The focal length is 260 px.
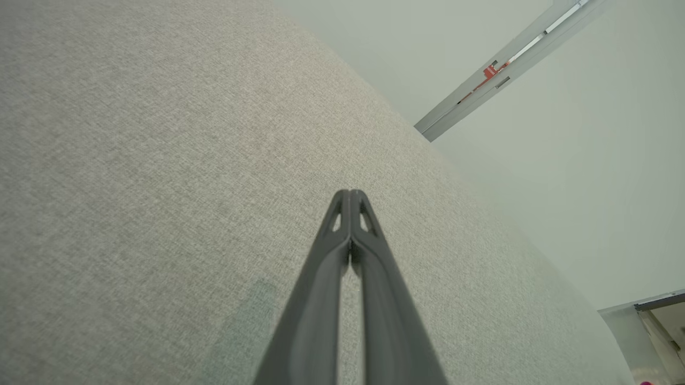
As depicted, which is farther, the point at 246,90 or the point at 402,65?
the point at 402,65

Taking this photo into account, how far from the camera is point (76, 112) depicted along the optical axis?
0.449 ft

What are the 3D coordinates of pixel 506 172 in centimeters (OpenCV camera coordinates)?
(47.0, -2.8, 73.5)

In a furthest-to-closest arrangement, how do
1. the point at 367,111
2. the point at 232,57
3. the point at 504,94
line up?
the point at 504,94, the point at 367,111, the point at 232,57

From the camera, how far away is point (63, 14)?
16.7 centimetres

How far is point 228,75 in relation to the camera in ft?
0.72

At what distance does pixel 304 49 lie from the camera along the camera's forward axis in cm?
33.2

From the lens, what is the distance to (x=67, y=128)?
13.0cm

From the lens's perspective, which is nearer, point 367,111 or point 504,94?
point 367,111

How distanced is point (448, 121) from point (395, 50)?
9.24 inches

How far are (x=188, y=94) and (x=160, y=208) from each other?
0.305 ft

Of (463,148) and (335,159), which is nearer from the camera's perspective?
(335,159)

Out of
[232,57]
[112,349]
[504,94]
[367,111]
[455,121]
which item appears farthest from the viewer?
[455,121]

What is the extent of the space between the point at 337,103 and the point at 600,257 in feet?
3.35

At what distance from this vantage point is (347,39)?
664 mm

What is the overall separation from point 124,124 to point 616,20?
2.619ft

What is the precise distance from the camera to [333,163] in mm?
234

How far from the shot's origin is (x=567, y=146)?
0.64m

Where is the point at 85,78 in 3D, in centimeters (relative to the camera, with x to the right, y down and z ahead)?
(-15.6, -6.3, 14.9)

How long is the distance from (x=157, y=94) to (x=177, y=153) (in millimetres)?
49

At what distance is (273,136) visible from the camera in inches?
8.28

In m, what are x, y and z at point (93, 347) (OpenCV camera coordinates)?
(-0.102, 0.068, 0.099)

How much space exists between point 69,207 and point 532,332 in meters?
0.41
